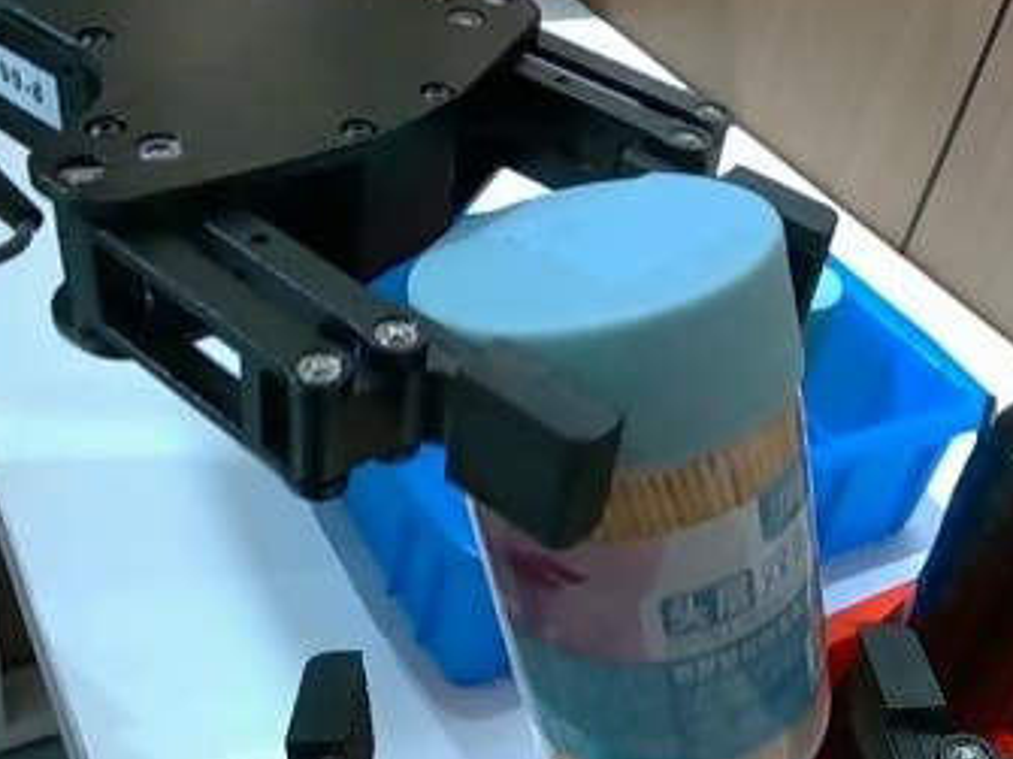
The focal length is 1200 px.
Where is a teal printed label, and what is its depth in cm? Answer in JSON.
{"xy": [666, 648], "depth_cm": 15.2}
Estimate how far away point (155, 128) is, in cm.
15.2
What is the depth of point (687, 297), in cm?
13.6
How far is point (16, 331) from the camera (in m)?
0.488
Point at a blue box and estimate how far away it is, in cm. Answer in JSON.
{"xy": [854, 388], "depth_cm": 51.3}
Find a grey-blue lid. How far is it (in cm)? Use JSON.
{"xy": [645, 285], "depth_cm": 14.0}
